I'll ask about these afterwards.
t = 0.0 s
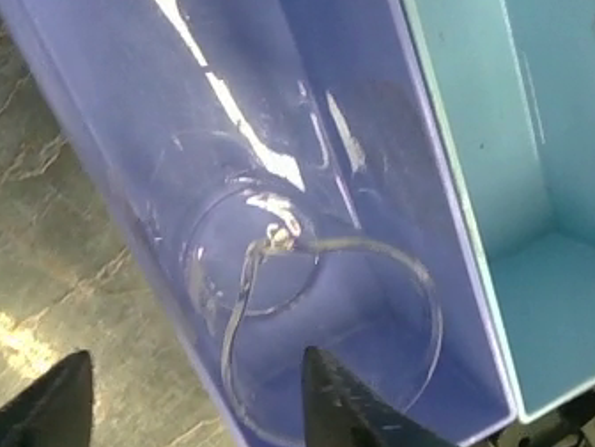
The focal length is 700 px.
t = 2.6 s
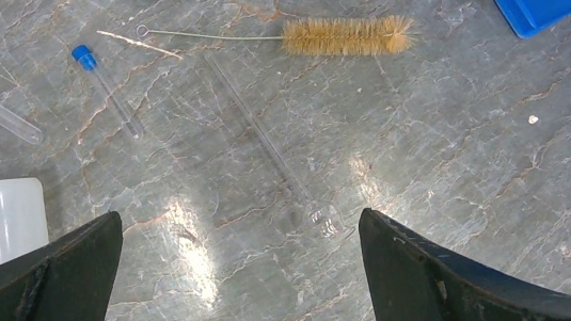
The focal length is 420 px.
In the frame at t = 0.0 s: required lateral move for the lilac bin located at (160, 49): left
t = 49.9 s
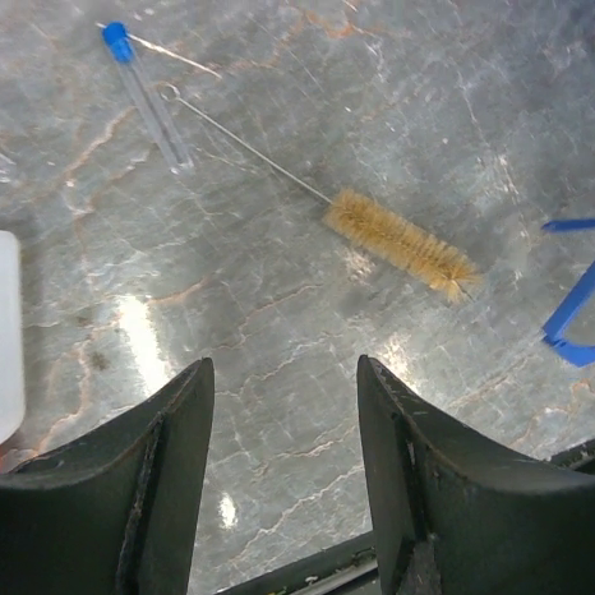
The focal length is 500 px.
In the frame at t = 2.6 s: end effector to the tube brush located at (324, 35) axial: 19cm
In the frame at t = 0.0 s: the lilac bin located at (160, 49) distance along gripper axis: 10cm
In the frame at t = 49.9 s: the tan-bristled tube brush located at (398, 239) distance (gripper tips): 16cm
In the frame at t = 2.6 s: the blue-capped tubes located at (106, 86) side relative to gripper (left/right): left
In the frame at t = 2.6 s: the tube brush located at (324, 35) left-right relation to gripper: right
